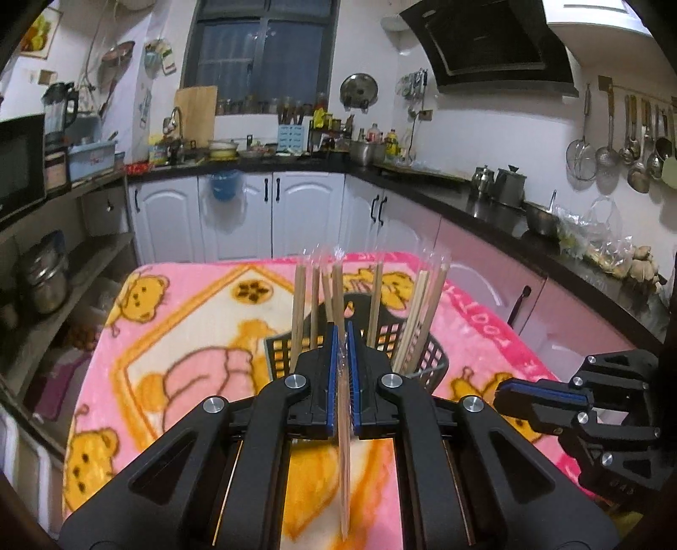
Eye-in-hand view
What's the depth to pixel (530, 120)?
approx. 78 centimeters

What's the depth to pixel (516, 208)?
approx. 88 centimeters

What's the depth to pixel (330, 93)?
approx. 162 centimeters

